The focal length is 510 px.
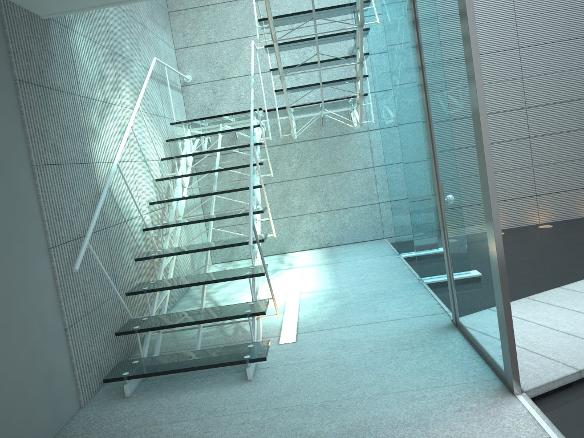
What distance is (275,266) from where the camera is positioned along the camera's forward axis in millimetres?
5103

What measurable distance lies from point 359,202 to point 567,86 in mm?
2458

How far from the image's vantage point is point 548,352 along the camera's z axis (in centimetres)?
229

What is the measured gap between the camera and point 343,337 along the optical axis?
9.47 ft

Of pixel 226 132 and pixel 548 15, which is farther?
pixel 548 15

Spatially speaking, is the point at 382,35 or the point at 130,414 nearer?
the point at 130,414

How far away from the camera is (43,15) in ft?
8.78

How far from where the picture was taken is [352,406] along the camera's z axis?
2.10m

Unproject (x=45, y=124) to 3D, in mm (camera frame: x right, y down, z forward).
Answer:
(-1249, -390, 2565)

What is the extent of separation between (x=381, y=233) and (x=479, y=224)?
3.55 metres

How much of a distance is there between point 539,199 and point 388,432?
427 cm

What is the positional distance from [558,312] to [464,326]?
22.1 inches

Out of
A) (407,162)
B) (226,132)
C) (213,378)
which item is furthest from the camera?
(226,132)

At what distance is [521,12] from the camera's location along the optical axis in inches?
205

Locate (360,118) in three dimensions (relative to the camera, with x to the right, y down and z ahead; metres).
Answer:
(0.62, -0.75, 4.55)

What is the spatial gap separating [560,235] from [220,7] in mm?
4162

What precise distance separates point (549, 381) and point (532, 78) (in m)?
4.08

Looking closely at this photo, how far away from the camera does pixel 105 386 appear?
2726 mm

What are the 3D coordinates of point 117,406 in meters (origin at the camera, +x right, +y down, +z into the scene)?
(-0.85, 1.00, 2.45)

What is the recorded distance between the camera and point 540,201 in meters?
5.37

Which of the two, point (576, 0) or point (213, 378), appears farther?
point (576, 0)

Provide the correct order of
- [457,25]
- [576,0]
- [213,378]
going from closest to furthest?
1. [457,25]
2. [213,378]
3. [576,0]

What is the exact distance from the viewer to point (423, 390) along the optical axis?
84.0 inches
